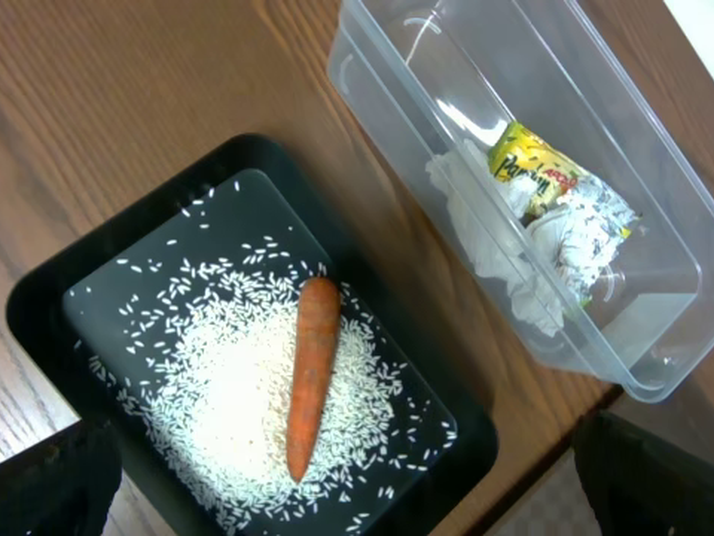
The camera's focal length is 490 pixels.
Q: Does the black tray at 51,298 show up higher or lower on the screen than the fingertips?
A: higher
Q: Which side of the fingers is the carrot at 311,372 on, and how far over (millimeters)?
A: left: 20
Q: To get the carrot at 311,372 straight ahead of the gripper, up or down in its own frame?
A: down
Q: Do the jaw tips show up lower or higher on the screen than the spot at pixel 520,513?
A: higher
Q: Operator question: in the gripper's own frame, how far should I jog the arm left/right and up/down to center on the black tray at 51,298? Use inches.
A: left: 7.0 / down: 2.9
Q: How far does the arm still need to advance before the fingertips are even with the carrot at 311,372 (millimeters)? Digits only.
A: 178
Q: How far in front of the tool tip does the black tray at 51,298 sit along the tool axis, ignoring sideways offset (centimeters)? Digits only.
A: 18.5
